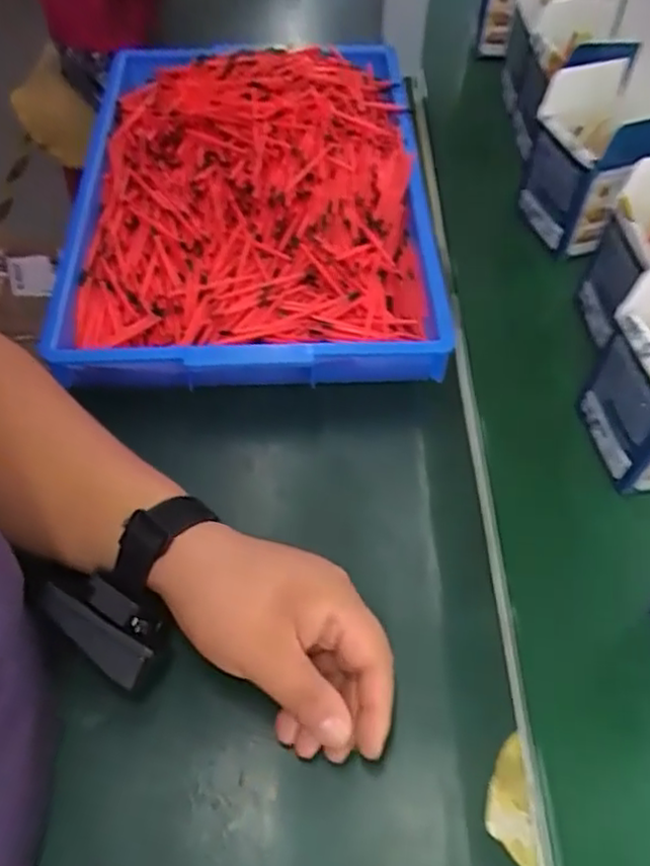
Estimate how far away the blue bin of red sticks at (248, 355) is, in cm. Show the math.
Edge pixels: (41, 326), (453, 324)
Real size ≈ 34.3 cm
Apparent size = √((453 − 41)² + (326 − 324)²) = 412 px
Focal length ≈ 700 px
Distance from the camera = focal length × real size ÷ apparent size = 700 × 34.3 ÷ 412 = 58.3 cm
